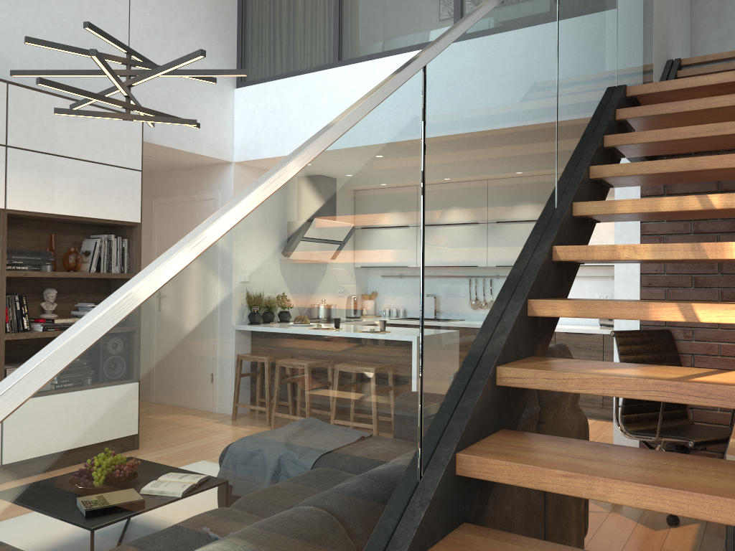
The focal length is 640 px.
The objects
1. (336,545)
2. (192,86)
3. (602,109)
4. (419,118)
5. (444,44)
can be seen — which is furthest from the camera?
(192,86)

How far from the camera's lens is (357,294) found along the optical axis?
3.94ft

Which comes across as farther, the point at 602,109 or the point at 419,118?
the point at 602,109

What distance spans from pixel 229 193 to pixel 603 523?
4.28 meters

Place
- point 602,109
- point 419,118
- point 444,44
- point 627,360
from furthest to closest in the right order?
point 627,360
point 602,109
point 444,44
point 419,118

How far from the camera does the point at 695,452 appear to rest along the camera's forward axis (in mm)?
3926

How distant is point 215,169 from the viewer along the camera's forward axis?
618 centimetres

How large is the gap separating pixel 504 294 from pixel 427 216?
0.53m

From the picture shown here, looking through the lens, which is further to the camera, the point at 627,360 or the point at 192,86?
the point at 192,86

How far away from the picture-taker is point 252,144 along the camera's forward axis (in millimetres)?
5933

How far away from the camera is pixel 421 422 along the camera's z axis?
4.69ft

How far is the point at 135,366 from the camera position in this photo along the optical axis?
782mm

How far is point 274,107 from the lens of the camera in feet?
19.0

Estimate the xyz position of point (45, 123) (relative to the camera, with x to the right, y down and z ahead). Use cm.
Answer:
(-209, -99, 413)

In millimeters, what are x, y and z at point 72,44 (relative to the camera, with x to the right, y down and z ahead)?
(-2162, -1689, 4658)

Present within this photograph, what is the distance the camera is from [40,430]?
68 centimetres

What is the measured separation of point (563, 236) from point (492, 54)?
737 mm

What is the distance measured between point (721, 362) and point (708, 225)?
0.84 m

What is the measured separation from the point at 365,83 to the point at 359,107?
4.27 m

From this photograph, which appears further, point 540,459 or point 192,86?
point 192,86

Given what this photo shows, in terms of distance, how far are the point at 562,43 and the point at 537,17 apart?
0.30m

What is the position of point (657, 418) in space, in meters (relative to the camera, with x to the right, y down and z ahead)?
(1.73, 0.85, 3.79)

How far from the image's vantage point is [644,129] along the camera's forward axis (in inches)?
124
